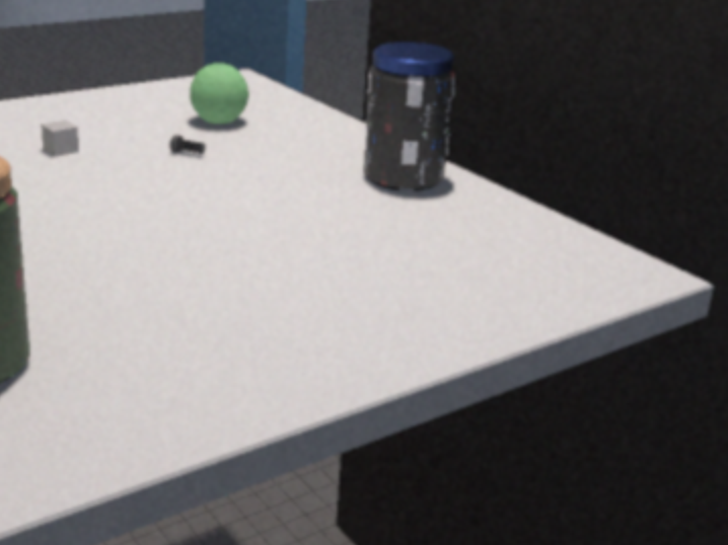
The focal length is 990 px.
Which one's further back, the block seen at (59,138) or pixel (268,63)?
A) pixel (268,63) B) the block seen at (59,138)

A) pixel (268,63)

Work out how far the jar seen at (408,116) is from the camera's viewpoint.
A) 1266 mm B) 903 mm

B) 903 mm

Q: distance between the jar seen at (408,116) and the block seen at (59,138)?
A) 522 mm B) 351 mm C) 236 mm D) 776 mm

B) 351 mm

